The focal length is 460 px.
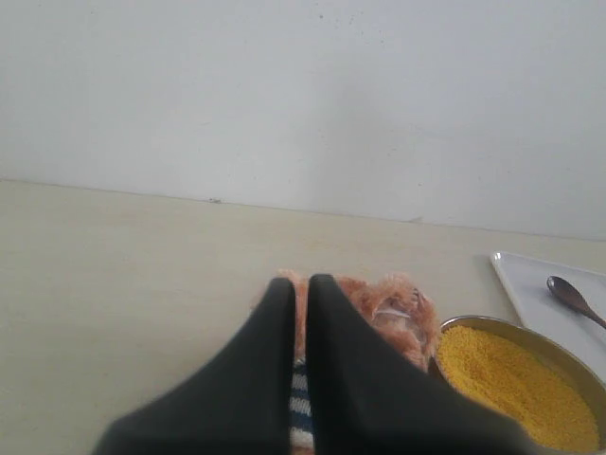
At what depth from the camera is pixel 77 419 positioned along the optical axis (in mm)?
328

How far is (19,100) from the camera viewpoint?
0.59 metres

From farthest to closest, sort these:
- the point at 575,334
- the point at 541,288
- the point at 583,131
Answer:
the point at 583,131 > the point at 541,288 > the point at 575,334

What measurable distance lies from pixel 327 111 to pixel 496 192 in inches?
12.72

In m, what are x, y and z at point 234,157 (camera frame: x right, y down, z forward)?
(-0.096, -0.070, 0.669)

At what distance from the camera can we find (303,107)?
64.7 centimetres

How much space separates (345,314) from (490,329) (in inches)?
14.77

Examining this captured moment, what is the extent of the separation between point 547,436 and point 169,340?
0.31 metres

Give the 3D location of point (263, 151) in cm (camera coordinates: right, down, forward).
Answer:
(-5.4, -8.0, 67.1)

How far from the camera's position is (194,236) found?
59.2 cm

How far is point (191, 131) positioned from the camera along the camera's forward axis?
64.1 cm

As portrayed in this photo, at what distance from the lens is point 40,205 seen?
1.940ft

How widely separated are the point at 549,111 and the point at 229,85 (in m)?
0.47

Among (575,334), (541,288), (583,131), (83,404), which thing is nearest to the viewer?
(83,404)

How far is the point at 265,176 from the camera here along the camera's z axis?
2.269 ft

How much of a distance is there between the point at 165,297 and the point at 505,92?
54.1cm

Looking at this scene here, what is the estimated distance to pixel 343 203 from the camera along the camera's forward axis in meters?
0.73

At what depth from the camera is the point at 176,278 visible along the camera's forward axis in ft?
1.65

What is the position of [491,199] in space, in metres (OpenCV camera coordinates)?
(0.313, -0.011, 0.770)

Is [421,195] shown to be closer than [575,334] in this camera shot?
No

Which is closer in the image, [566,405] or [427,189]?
[566,405]

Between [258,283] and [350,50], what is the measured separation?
0.33m
